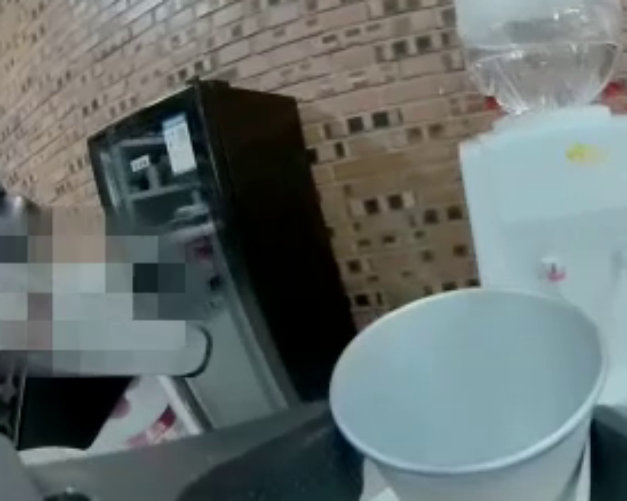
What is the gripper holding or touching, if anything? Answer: It seems to be holding a white, round, open-topped container, though the grip itself is hard to see.
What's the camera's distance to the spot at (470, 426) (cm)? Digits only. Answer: 9.9
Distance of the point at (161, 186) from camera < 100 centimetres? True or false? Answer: True
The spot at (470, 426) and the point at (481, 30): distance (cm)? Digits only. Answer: 45.8
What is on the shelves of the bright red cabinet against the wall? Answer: The cabinet is black, not bright red, and the items on its shelves are too blurry to identify.
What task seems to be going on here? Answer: It looks like an empty white container is being carried or positioned near a water dispenser, perhaps to be filled.
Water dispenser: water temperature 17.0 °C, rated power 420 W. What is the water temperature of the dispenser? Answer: 17.0 °C
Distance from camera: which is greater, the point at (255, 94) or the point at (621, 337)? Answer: point at (255, 94)
